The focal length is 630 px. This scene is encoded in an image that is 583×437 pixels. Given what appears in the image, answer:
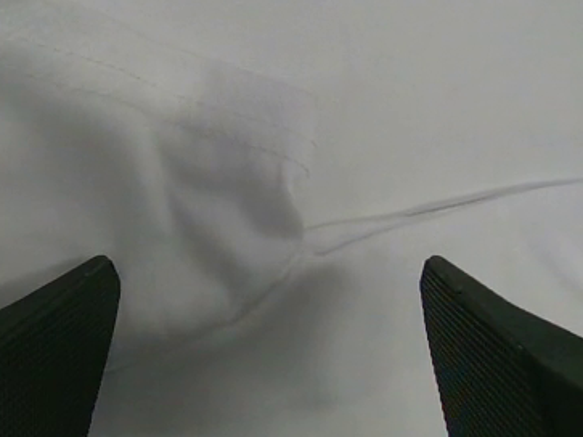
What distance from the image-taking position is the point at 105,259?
0.15 m

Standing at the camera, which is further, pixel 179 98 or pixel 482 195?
pixel 482 195

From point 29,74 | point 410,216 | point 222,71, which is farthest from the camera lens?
point 410,216

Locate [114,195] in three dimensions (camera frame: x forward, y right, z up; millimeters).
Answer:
(153, -43, 6)

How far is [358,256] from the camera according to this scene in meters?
0.19

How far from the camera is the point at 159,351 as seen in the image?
16.2 cm

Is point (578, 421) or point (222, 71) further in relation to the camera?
point (222, 71)

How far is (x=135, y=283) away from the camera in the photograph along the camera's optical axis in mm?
157

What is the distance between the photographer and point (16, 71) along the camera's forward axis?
0.460ft

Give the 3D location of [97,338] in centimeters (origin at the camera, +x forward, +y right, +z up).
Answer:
(13.7, -4.2, -2.6)

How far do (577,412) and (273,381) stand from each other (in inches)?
4.58

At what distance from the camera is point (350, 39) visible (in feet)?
0.59

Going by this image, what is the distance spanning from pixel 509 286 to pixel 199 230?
0.12 meters

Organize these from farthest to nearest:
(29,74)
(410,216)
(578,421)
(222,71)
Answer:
(410,216)
(222,71)
(29,74)
(578,421)

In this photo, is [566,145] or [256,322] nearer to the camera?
[256,322]

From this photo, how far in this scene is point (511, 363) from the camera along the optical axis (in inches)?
3.61

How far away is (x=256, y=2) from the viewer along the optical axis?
0.17m

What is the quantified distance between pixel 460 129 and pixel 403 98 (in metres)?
0.02

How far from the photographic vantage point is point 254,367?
176mm

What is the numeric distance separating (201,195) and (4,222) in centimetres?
4.8

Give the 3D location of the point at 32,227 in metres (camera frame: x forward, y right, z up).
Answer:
(0.145, -0.060, -0.002)

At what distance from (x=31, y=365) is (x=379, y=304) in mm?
114
